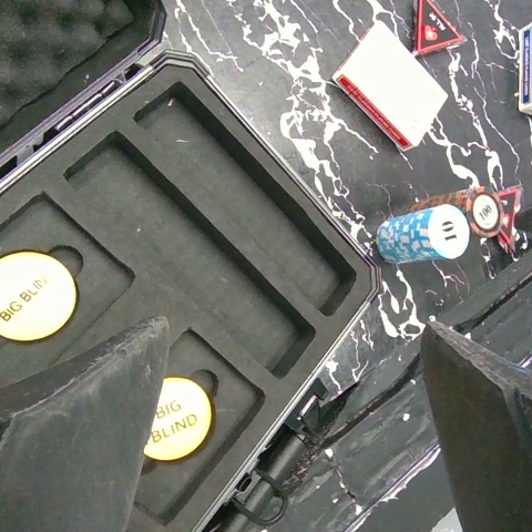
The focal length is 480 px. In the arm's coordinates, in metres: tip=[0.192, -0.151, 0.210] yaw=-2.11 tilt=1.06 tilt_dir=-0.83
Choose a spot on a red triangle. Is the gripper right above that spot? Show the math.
Red triangle: at (437, 33)
Spot straight below the gripper: (182, 325)
Offset right in the image ≈ 0.237 m
Offset up in the image ≈ 0.270 m
Image right, in the arm's axes = (cos(yaw), sin(yaw)) = (cos(-2.11), sin(-2.11)) = (-0.513, -0.858)
Image up, in the arm's axes = (-sin(yaw), cos(yaw)) = (0.858, -0.513)
Move = offset right * image right + offset up * image up = 0.237 * (-0.513, -0.858) + 0.270 * (0.858, -0.513) = (0.110, -0.342) m
Goal = tip + move = (0.192, -0.151) + (0.110, -0.342) = (0.302, -0.493) m
Length of the move = sqrt(0.110^2 + (-0.342)^2) = 0.359 m
Lined up (within 0.02 m)? 0.359 >= 0.02, so no
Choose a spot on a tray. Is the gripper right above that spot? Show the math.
Tray: at (192, 237)
Spot straight below the gripper: (182, 325)
Offset right in the image ≈ 0.009 m
Offset up in the image ≈ 0.055 m
Image right, in the arm's axes = (cos(yaw), sin(yaw)) = (cos(-2.11), sin(-2.11)) = (-0.513, -0.858)
Image up, in the arm's axes = (-sin(yaw), cos(yaw)) = (0.858, -0.513)
Move = offset right * image right + offset up * image up = 0.009 * (-0.513, -0.858) + 0.055 * (0.858, -0.513) = (0.043, -0.036) m
Goal = tip + move = (0.192, -0.151) + (0.043, -0.036) = (0.235, -0.187) m
Length of the move = sqrt(0.043^2 + (-0.036)^2) = 0.056 m
Lined up (within 0.02 m)? 0.056 >= 0.02, so no
